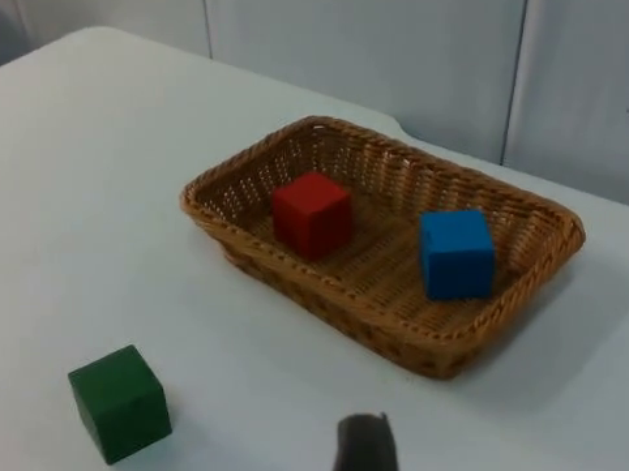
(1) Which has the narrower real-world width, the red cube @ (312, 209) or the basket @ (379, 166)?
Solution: the red cube
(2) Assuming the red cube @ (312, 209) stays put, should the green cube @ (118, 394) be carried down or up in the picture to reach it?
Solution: up
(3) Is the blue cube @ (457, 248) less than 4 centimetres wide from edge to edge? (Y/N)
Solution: N
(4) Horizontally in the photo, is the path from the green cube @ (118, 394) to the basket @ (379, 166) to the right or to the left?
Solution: right
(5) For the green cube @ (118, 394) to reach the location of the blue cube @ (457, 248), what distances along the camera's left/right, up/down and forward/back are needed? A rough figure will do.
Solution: 24 centimetres to the right, then 10 centimetres up, then 8 centimetres forward
